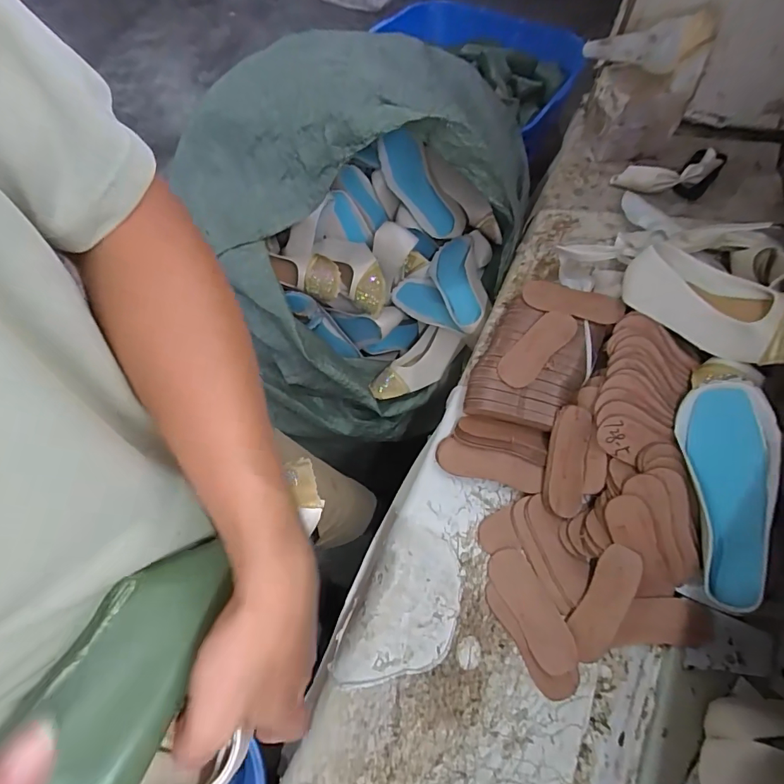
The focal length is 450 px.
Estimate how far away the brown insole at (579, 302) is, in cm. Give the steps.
Edge pixels: (522, 290), (624, 314)
Physical size ≈ 15.2 cm
Size in the image = √((624 − 522)² + (314 − 290)²) = 105 px
Depth = focal length × physical size / size in the image = 450 × 15.2 / 105 = 65.1 cm
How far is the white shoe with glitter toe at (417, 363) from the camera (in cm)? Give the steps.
Edge pixels: (383, 401), (454, 331)
Physical size ≈ 20.0 cm
Size in the image = √((454 − 383)² + (401 − 331)²) = 100 px
Depth = focal length × physical size / size in the image = 450 × 20.0 / 100 = 90.0 cm
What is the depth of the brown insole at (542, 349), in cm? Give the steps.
Edge pixels: (568, 314), (505, 384)
Physical size ≈ 13.0 cm
Size in the image = √((568 − 505)² + (384 − 314)²) = 94 px
Depth = focal length × physical size / size in the image = 450 × 13.0 / 94 = 62.2 cm
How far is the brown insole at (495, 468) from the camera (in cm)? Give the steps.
Edge pixels: (436, 451), (541, 484)
Physical size ≈ 14.6 cm
Size in the image = √((541 − 436)² + (484 − 451)²) = 110 px
Depth = focal length × physical size / size in the image = 450 × 14.6 / 110 = 59.7 cm
